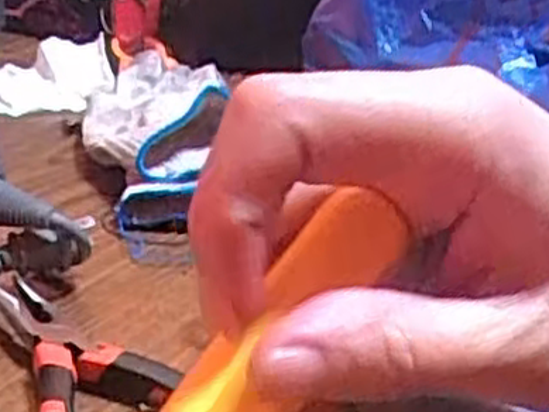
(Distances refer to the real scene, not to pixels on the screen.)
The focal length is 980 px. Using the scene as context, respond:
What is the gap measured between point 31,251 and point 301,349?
0.306m

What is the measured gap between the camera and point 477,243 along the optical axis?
0.598ft

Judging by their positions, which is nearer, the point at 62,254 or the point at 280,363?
the point at 280,363

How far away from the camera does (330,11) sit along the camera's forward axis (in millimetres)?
516

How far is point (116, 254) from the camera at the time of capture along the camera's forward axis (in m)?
0.488

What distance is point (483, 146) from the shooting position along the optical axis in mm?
171

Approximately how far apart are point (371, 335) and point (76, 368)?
9.41 inches

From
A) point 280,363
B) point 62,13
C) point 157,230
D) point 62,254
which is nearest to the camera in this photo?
point 280,363

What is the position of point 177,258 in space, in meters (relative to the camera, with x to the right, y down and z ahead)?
(-0.050, 0.027, 0.492)

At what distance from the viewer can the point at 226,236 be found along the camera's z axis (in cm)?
16.1

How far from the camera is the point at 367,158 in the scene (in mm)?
169

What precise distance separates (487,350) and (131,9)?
664 millimetres

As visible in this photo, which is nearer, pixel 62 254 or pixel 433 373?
pixel 433 373

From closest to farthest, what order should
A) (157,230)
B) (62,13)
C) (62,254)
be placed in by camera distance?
(62,254)
(157,230)
(62,13)

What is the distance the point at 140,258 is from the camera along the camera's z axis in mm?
492

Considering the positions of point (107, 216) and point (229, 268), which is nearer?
point (229, 268)

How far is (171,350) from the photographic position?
42.4cm

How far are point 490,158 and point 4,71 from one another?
0.602m

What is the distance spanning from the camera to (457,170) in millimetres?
171

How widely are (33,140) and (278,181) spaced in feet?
1.585

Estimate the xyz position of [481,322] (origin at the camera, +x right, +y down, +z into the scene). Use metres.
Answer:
(0.036, 0.021, 0.174)

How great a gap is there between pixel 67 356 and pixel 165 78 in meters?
0.299

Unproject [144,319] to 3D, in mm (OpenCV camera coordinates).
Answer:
(-59, 52, 440)
